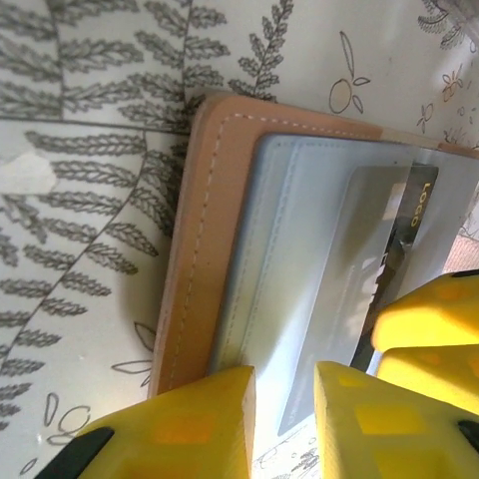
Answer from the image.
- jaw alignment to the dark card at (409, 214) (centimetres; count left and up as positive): -4.2, 2.3
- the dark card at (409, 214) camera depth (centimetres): 12.9
